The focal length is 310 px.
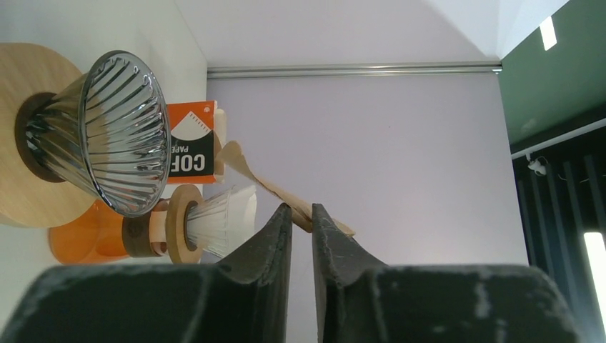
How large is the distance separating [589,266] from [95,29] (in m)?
2.509

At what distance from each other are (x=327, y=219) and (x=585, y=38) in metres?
2.081

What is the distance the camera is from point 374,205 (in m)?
0.909

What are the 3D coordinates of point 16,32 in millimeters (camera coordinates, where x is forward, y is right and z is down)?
(298, -282, -137)

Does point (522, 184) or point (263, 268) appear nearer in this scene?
point (263, 268)

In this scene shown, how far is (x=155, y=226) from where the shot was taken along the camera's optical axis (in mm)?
335

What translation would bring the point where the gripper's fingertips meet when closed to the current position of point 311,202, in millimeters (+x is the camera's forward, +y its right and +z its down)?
(760, 23, 71)

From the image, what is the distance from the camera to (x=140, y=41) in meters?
0.532

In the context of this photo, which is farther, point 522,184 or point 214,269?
point 522,184

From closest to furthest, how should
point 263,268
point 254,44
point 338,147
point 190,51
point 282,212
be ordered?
point 263,268 → point 282,212 → point 190,51 → point 254,44 → point 338,147

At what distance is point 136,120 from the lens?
248 mm

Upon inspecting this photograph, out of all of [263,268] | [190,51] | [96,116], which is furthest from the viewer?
[190,51]

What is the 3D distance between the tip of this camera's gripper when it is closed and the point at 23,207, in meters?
0.169

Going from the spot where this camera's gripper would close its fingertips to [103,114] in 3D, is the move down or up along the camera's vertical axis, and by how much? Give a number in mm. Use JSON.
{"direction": "up", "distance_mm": 62}

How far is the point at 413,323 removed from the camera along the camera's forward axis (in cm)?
3.0

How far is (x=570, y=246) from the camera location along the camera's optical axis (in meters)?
1.888

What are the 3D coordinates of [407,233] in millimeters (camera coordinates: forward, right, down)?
(893, 301, 177)

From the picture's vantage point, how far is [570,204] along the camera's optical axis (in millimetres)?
1940

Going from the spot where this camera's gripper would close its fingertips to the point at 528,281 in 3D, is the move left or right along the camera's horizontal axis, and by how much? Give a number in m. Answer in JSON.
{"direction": "right", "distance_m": 0.026}

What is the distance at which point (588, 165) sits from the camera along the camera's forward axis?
1.815 meters

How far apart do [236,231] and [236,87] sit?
29.50 inches

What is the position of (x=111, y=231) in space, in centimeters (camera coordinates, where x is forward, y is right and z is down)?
(38.8, -24.7, 7.5)

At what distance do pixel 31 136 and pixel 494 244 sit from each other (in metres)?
1.034

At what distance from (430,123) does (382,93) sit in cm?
17.8

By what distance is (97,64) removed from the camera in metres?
0.168

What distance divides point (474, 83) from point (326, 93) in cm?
48.4

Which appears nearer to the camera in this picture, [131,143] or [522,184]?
[131,143]
